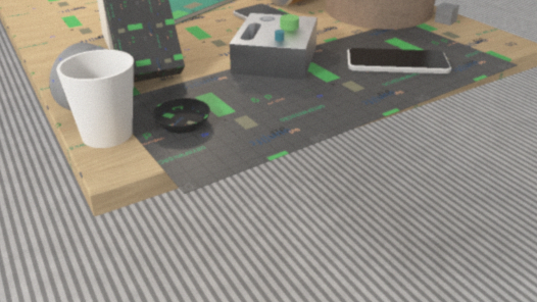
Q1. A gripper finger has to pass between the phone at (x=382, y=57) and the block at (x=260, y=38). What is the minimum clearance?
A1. 2.0 inches

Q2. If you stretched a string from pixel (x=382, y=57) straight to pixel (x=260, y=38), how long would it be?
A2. 7.1 inches

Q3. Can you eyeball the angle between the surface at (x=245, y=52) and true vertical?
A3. 0 deg

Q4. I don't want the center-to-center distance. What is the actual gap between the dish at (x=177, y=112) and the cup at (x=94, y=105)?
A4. 0.9 inches

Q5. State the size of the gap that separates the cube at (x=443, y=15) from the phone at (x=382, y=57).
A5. 5.4 inches

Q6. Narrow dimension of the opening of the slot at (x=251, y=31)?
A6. 0.8 inches

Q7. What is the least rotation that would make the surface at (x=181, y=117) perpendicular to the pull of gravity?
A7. 0 deg

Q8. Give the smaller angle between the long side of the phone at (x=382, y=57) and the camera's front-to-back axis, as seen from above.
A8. 84 deg

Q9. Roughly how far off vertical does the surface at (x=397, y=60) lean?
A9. 90 deg

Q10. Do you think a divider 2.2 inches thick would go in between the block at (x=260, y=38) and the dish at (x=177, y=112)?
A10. yep

